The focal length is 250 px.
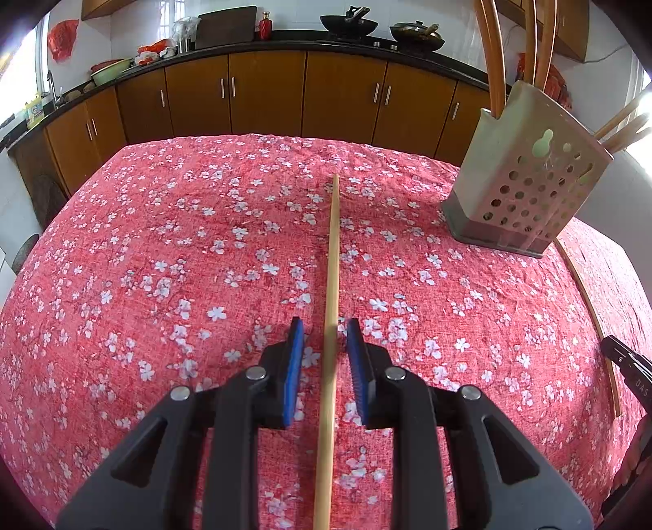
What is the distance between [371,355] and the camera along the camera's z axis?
8.7cm

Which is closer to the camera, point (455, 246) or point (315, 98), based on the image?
point (455, 246)

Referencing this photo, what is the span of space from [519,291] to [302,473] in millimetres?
204

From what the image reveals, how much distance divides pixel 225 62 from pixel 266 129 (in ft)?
1.466

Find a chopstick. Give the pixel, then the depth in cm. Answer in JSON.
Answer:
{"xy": [332, 285], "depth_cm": 14.8}

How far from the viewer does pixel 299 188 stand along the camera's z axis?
0.213 meters

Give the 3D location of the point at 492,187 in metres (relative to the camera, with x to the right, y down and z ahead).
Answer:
(0.124, -0.059, 0.150)

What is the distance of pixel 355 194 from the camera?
0.216m

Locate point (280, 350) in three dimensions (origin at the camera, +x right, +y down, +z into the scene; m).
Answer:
(-0.017, 0.032, 0.090)

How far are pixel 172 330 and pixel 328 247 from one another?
114 mm

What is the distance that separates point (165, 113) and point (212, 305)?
1492 millimetres

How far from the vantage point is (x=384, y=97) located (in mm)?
1014

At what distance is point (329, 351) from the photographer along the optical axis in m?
0.123

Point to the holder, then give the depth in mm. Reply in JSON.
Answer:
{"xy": [526, 192], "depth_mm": 144}

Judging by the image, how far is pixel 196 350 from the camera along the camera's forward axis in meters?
0.115

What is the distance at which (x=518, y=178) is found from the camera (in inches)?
5.40

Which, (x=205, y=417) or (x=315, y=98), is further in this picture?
(x=315, y=98)

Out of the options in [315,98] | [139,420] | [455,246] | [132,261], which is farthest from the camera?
[315,98]

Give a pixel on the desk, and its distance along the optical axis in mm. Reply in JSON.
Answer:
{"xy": [163, 265], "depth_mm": 146}

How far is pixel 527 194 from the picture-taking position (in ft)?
0.478
